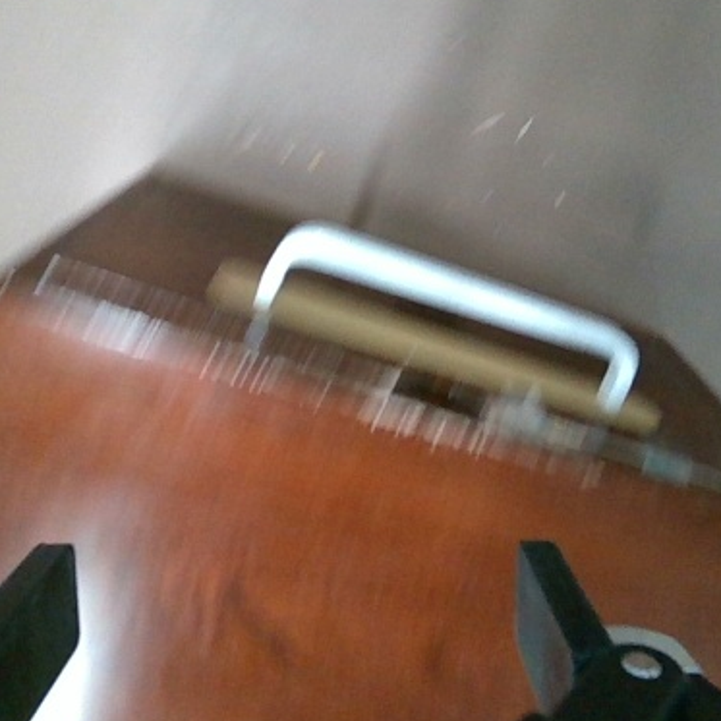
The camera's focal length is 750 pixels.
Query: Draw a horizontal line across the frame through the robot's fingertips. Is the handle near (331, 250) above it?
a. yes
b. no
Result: a
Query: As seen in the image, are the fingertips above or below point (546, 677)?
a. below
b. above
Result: b
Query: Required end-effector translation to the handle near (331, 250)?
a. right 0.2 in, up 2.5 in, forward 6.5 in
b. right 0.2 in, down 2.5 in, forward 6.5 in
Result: a
